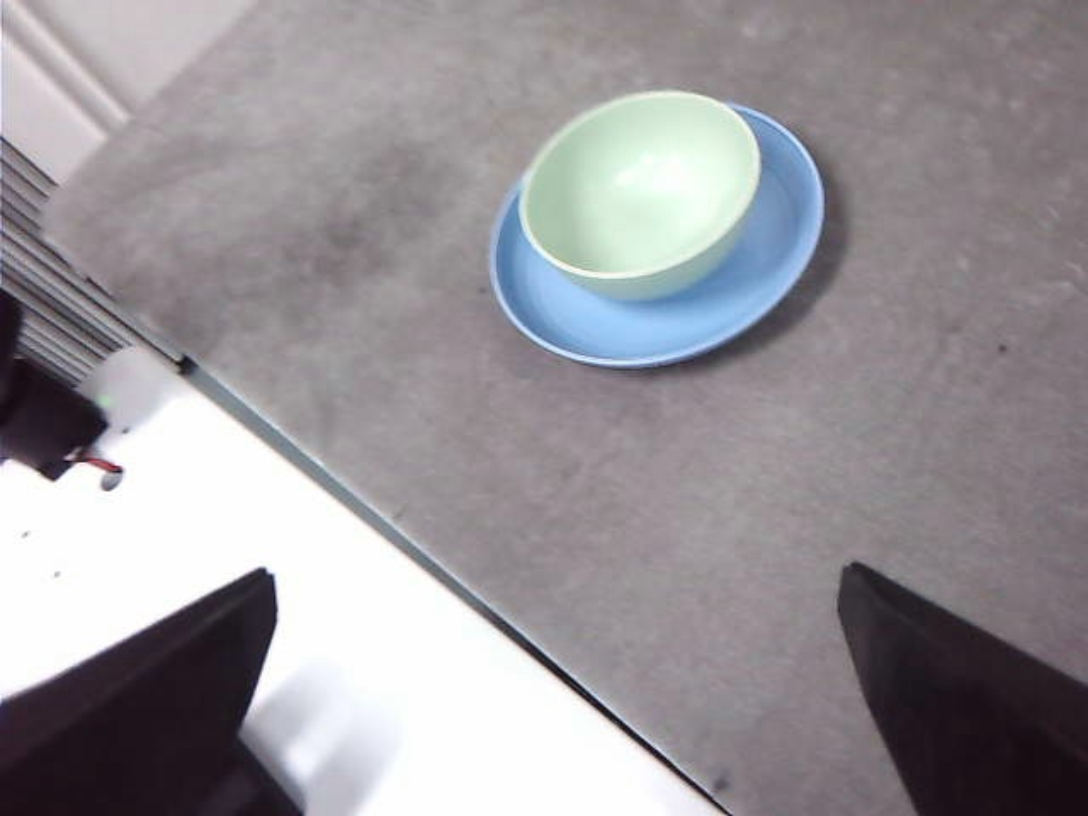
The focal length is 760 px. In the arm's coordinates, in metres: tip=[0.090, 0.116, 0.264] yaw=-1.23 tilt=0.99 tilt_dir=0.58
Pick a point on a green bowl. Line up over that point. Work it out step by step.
Green bowl: at (640, 191)
Spot straight below the gripper: (758, 787)
Gap right in the picture: about -0.024 m
Gap up in the picture: about 0.333 m
Picture right, in the arm's axes = (cos(yaw), sin(yaw)) = (cos(-1.23), sin(-1.23)) = (0.334, -0.942)
Picture up, in the arm's axes = (-sin(yaw), cos(yaw)) = (0.942, 0.334)
Move = gap right * picture right + gap up * picture up = -0.024 * (0.334, -0.942) + 0.333 * (0.942, 0.334) = (0.306, 0.134) m
New position = tip + move = (0.090, 0.116) + (0.306, 0.134) = (0.396, 0.250) m
Distance to move = sqrt(0.306^2 + 0.134^2) = 0.334 m
Lined up already (within 0.02 m)? 0.334 >= 0.02, so no
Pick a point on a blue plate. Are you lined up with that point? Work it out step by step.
Blue plate: at (595, 330)
Spot straight below the gripper: (758, 787)
Gap right in the picture: about -0.060 m
Gap up in the picture: about 0.243 m
Picture right, in the arm's axes = (cos(yaw), sin(yaw)) = (cos(-1.23), sin(-1.23)) = (0.334, -0.942)
Picture up, in the arm's axes = (-sin(yaw), cos(yaw)) = (0.942, 0.334)
Move = gap right * picture right + gap up * picture up = -0.060 * (0.334, -0.942) + 0.243 * (0.942, 0.334) = (0.209, 0.138) m
New position = tip + move = (0.090, 0.116) + (0.209, 0.138) = (0.299, 0.254) m
Distance to move = sqrt(0.209^2 + 0.138^2) = 0.250 m
Lined up (within 0.02 m)? 0.250 >= 0.02, so no
